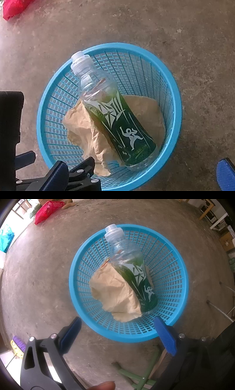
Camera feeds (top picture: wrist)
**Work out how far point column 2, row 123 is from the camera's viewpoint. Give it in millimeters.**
approximately 106mm

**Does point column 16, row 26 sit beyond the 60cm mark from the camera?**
yes

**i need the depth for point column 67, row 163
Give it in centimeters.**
approximately 31.2cm

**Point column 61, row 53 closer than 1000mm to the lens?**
yes

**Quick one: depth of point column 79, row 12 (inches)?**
approximately 28.9in

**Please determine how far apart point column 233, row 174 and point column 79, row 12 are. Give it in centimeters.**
approximately 80.5cm

